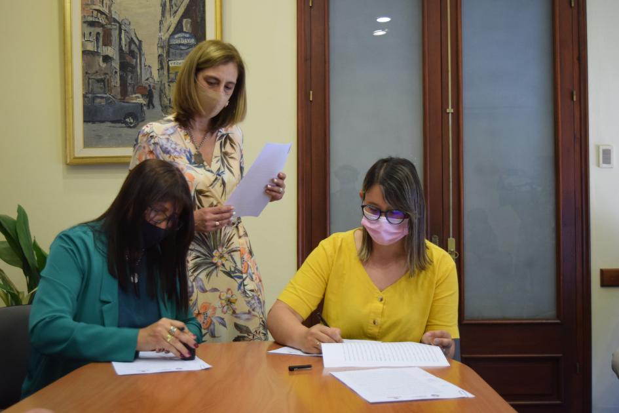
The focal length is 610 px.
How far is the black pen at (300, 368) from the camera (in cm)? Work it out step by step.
Opposite edges: (288, 368), (312, 366)
Real size across the view ≈ 5.8 cm
Apparent size = √((312 − 288)² + (368 − 366)²) = 24 px
Distance from the camera = focal length × real size / apparent size = 610 × 5.8 / 24 = 147.4 cm
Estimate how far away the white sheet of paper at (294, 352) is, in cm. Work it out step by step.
Opposite edges: (267, 351), (321, 355)
Real size across the view ≈ 14.5 cm
Apparent size = √((321 − 267)² + (355 − 351)²) = 54 px
Distance from the camera = focal length × real size / apparent size = 610 × 14.5 / 54 = 163.8 cm
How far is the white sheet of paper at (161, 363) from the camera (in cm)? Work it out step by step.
Opposite edges: (111, 365), (202, 359)
Real size across the view ≈ 21.3 cm
Apparent size = √((202 − 111)² + (365 − 359)²) = 91 px
Distance from the camera = focal length × real size / apparent size = 610 × 21.3 / 91 = 142.8 cm
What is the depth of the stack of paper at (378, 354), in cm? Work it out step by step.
Opposite edges: (322, 353), (444, 354)
Real size across the view ≈ 30.8 cm
Apparent size = √((444 − 322)² + (354 − 353)²) = 122 px
Distance from the camera = focal length × real size / apparent size = 610 × 30.8 / 122 = 154.0 cm
